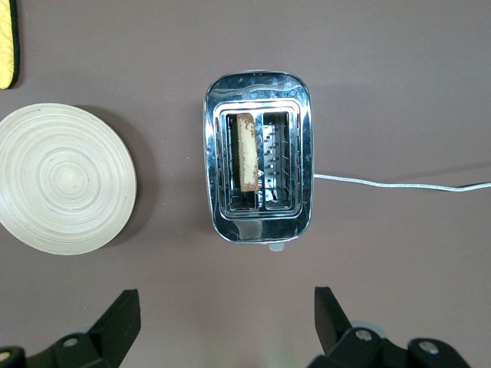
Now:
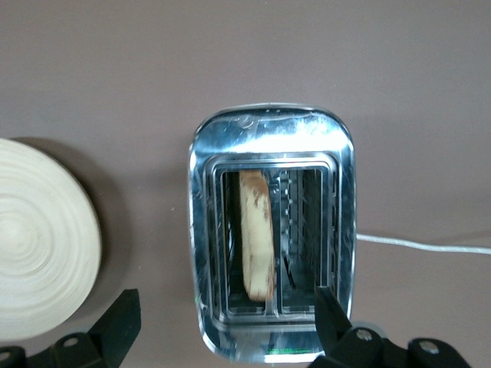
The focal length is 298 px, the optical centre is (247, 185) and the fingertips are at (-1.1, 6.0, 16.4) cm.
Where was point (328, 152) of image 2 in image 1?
[294, 100]
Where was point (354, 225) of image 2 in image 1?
[311, 149]
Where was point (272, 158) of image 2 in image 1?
[258, 105]
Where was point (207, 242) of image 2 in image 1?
[216, 160]
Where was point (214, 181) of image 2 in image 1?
[220, 121]
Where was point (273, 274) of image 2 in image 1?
[257, 170]
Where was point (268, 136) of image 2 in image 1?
[255, 90]
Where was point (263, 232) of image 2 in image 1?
[251, 143]
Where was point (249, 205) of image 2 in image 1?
[242, 128]
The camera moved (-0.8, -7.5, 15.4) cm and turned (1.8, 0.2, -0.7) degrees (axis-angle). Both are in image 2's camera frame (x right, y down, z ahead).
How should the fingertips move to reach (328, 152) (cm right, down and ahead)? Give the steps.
In image 1: (294, 100)
Lens distortion: small
Without the rotation = (294, 100) rotated by (-1.8, -0.2, 0.7) degrees = (294, 111)
Disparity in y = 111 − 152 = -41 px
Pixels from centre = 111 − 185 = -74 px
Depth = (focal length × move down − pixels from centre × move ahead) ÷ disparity = (298 × (-7.5) − (-74) × 15.4) ÷ (-41) = (-2235 − (-1139.6)) ÷ (-41) = -1095.4 ÷ (-41) = 26.7 cm
Right of the camera = (x − centre x) × depth ÷ focal length = (328 − 247) × 26.7 ÷ 298 = 7.3 cm
Down from the camera = (y − centre y) × depth ÷ focal length = (152 − 185) × 26.7 ÷ 298 = -3.0 cm
Offset = (right, down, depth) − fingertips = (7.3, -3.0, 26.7) − (-1.1, 6.0, 16.4) = (8.4, -9.0, 10.3) cm
If I closed now, would that point be between the fingertips? no
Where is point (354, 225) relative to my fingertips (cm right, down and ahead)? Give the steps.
In image 1: (311, 149)
Lens distortion: small
Without the rotation = (311, 149) rotated by (-1.8, -0.2, 0.7) degrees = (310, 159)
Disparity in y = 159 − 225 = -66 px
Pixels from centre = 159 − 185 = -26 px
Depth = (focal length × move down − pixels from centre × move ahead) ÷ disparity = (298 × (-7.5) − (-26) × 15.4) ÷ (-66) = (-2235 − (-400.4)) ÷ (-66) = -1834.6 ÷ (-66) = 27.8 cm
Right of the camera = (x − centre x) × depth ÷ focal length = (354 − 247) × 27.8 ÷ 298 = 10.0 cm
Down from the camera = (y − centre y) × depth ÷ focal length = (225 − 185) × 27.8 ÷ 298 = 3.7 cm
Offset = (right, down, depth) − fingertips = (10.0, 3.7, 27.8) − (-1.1, 6.0, 16.4) = (11.1, -2.3, 11.4) cm
If I closed now, would that point be between the fingertips? no
